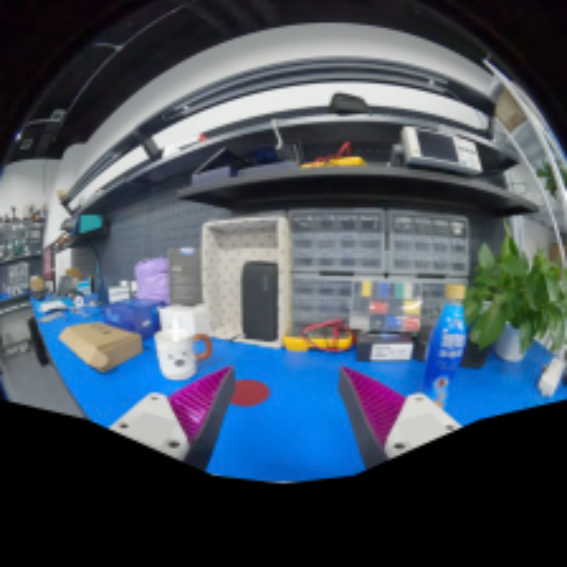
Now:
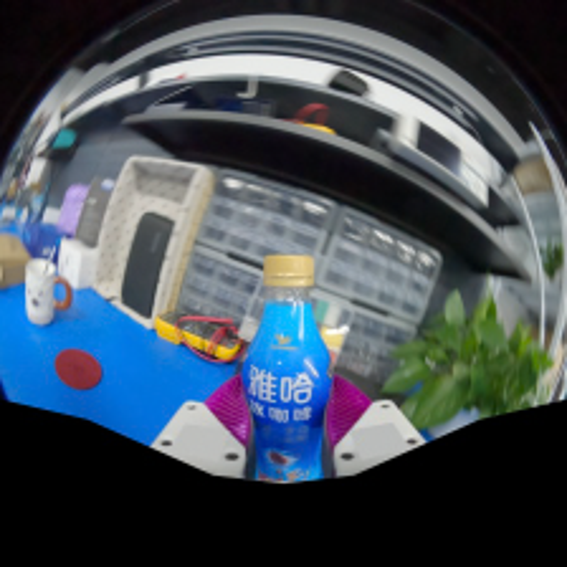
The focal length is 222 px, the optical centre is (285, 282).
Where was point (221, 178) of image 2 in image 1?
[292, 218]
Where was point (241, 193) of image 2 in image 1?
[313, 225]
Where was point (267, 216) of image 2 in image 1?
[338, 236]
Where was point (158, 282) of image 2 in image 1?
[278, 311]
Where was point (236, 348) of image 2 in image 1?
[350, 336]
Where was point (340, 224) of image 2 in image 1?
[391, 223]
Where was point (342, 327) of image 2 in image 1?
[417, 297]
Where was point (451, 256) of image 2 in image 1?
[474, 213]
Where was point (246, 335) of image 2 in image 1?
[355, 325]
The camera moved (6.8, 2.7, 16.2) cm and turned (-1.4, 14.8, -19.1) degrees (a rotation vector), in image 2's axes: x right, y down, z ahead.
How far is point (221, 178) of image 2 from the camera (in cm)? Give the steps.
Match in image 1: (292, 218)
Lens distortion: too large to triangulate
Estimated depth ≈ 44.9 cm
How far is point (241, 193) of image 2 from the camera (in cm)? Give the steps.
Match in image 1: (313, 225)
Lens distortion: too large to triangulate
Estimated depth ≈ 45.4 cm
